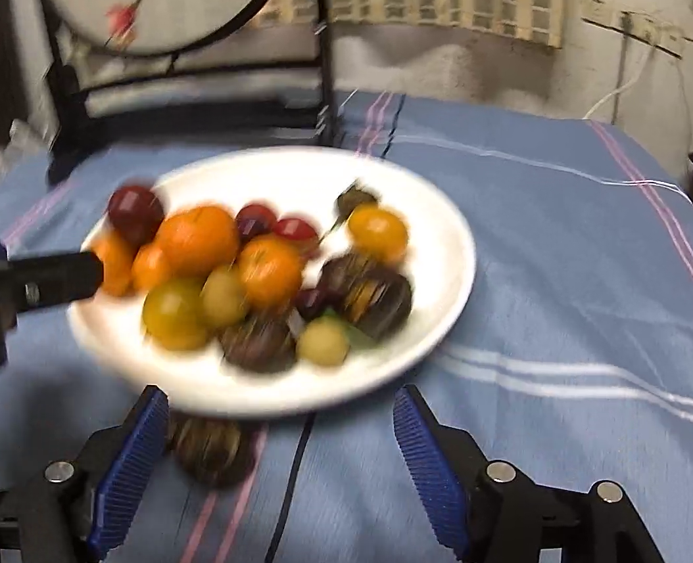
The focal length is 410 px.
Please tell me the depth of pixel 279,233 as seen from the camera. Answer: 9.8 inches
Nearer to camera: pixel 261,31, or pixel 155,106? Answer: pixel 155,106
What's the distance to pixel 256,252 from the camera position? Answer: 8.7 inches
